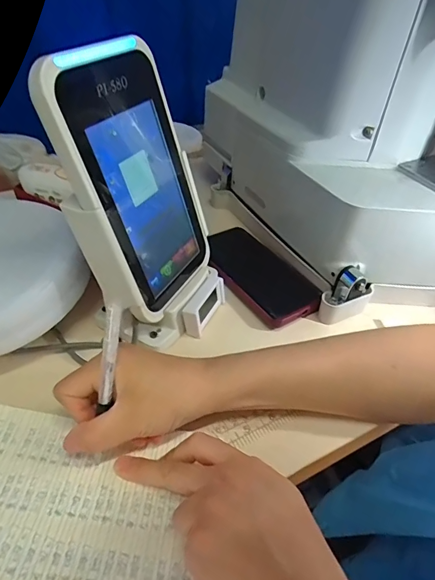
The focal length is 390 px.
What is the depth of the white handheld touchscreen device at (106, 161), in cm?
34.5
